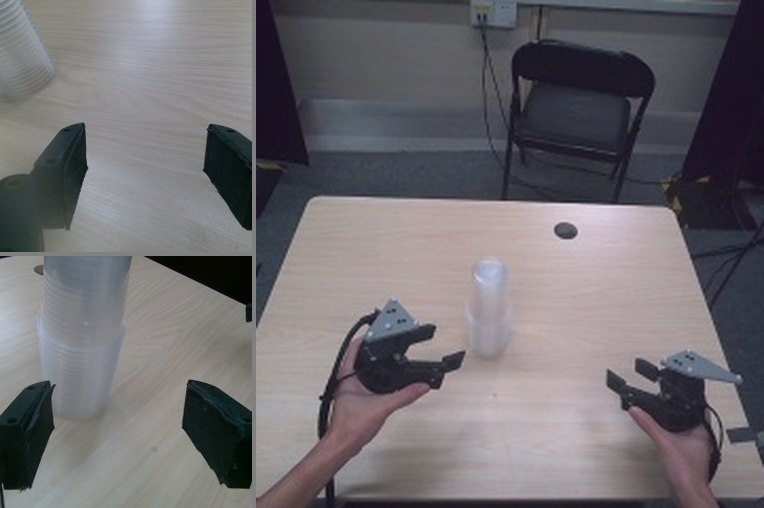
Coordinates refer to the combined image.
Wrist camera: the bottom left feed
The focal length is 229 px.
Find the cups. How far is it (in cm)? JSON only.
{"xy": [84, 335], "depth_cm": 16.1}
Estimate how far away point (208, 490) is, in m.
0.20
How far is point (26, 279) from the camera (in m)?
0.41
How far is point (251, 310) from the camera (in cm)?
29.6
